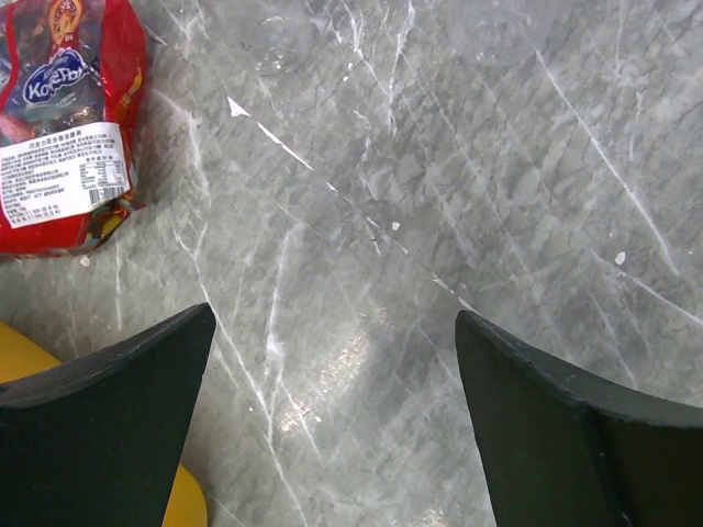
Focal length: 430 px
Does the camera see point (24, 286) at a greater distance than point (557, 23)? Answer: Yes.
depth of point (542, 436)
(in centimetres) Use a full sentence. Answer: The scene depth at point (542, 436) is 8.2 centimeters.
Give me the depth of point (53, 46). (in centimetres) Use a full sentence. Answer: The camera sees point (53, 46) at a depth of 31.4 centimeters.
